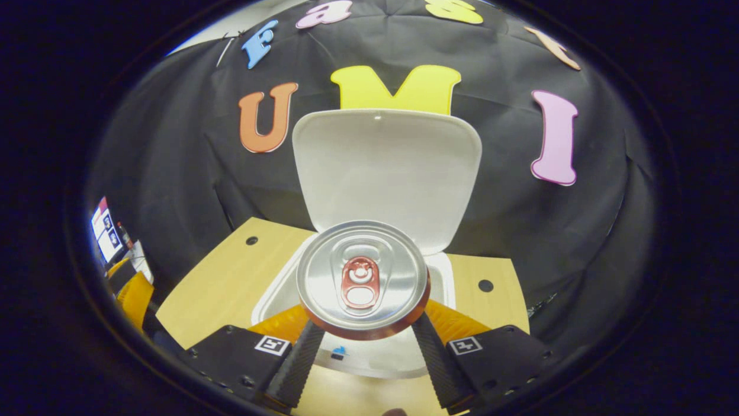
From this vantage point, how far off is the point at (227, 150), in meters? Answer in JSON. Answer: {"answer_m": 0.626}
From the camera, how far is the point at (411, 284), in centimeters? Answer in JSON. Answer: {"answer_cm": 8.2}
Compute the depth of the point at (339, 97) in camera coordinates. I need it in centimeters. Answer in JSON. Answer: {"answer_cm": 44.5}
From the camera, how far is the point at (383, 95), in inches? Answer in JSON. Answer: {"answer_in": 16.1}
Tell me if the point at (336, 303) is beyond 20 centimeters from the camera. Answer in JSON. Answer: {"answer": false}
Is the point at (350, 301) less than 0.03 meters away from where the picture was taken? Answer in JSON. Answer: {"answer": false}
